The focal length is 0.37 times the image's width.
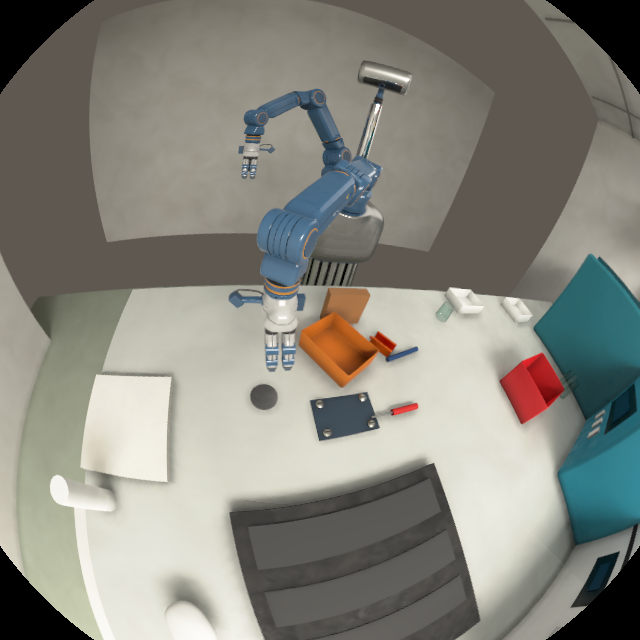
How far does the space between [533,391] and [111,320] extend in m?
2.719

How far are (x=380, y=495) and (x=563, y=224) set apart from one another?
9.652ft

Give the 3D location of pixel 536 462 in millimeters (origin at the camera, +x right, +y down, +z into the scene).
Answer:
(755, 497, 463)

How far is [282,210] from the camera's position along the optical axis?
304 millimetres

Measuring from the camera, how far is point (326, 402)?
531mm

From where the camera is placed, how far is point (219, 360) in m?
0.549

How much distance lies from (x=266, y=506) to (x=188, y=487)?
0.520 ft

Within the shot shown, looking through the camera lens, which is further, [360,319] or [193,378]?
[360,319]

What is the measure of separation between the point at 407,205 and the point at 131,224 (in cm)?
381.8

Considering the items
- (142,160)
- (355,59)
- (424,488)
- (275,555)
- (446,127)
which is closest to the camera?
(275,555)

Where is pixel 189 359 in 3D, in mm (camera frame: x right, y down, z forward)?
(-329, 100, 528)

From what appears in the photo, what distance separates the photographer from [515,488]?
403 millimetres

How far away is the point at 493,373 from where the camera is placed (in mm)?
717

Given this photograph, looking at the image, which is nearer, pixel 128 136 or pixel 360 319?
pixel 360 319

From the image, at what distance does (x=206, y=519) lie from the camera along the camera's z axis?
295 millimetres

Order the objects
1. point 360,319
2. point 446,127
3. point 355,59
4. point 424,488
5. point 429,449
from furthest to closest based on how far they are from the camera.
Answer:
point 446,127 > point 355,59 > point 360,319 > point 429,449 > point 424,488

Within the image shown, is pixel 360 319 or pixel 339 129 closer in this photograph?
pixel 360 319

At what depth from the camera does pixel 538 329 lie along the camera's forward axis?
99.7cm

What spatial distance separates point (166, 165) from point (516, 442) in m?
3.482

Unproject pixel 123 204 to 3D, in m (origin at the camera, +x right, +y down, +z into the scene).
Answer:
(-2.444, -1.436, 1.963)

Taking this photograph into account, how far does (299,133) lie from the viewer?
2.027 m

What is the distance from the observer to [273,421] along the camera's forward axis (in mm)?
477

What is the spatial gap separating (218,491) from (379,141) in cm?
325.8
